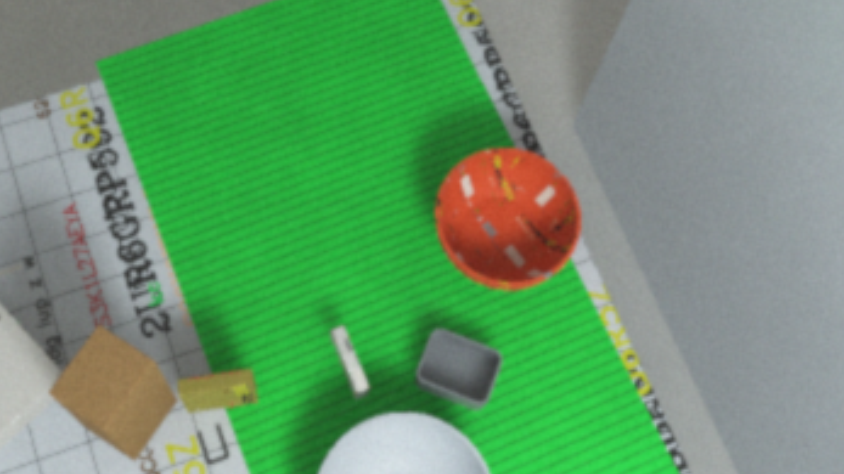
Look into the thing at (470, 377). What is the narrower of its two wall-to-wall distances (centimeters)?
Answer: 5 cm
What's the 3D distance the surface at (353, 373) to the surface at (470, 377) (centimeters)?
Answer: 11 cm
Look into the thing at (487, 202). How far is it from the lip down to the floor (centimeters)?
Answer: 5 cm
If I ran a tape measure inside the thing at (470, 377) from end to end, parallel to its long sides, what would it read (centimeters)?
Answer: 6 cm
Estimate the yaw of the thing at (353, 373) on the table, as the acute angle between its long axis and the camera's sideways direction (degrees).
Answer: 67 deg
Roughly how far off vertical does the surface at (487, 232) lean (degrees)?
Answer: 90 deg
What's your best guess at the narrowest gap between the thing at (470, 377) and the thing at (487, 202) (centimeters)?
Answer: 5 cm
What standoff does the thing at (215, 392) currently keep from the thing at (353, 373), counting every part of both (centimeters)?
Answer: 8 cm
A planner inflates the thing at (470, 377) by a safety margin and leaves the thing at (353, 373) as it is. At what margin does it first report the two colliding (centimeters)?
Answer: 4 cm
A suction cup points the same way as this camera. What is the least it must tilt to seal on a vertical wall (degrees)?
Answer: 71 deg
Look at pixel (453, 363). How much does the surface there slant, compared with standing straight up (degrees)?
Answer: 90 deg
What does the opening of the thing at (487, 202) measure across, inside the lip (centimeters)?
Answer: 12 cm
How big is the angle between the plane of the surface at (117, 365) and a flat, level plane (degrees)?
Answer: 0 deg
